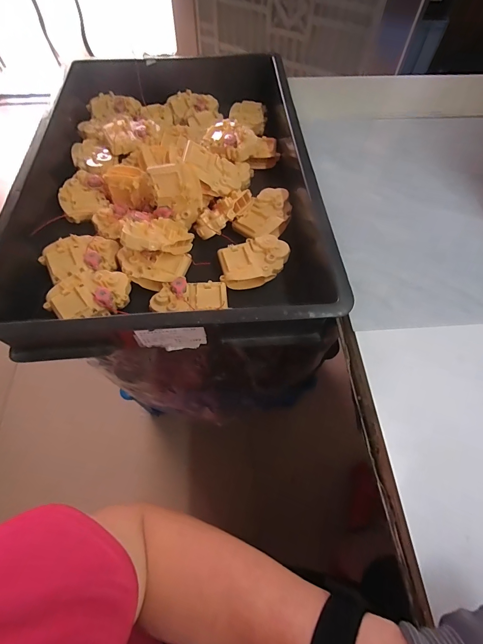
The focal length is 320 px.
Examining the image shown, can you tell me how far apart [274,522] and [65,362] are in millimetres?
808

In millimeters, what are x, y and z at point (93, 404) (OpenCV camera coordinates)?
(-479, 265, 1042)

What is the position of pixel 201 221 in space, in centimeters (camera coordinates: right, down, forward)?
(-5.8, -14.6, 47.1)

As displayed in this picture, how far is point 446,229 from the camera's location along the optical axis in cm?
43.9

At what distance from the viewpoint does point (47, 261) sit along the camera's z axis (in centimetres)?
43.7

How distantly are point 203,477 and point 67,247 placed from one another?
0.795 m

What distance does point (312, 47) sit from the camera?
146.4 cm

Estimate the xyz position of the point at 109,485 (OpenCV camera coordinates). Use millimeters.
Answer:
(-392, 484, 958)

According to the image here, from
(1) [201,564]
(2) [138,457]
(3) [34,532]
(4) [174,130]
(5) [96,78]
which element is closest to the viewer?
(3) [34,532]

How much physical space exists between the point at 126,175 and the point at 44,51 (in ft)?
7.887

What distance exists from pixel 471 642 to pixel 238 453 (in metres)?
0.835

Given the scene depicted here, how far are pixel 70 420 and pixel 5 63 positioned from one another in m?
2.255

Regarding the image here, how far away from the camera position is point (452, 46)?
6.535ft

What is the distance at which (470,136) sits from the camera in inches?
19.91

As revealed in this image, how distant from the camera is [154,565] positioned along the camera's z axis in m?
0.238

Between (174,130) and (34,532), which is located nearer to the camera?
(34,532)

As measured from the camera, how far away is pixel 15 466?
0.960 metres

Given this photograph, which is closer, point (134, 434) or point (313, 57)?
point (134, 434)

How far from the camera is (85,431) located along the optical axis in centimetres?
101.3

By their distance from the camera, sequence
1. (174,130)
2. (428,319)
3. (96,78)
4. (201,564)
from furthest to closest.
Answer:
(96,78) → (174,130) → (428,319) → (201,564)

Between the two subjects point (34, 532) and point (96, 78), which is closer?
point (34, 532)

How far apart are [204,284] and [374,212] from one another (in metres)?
0.257

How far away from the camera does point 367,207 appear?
17.91 inches
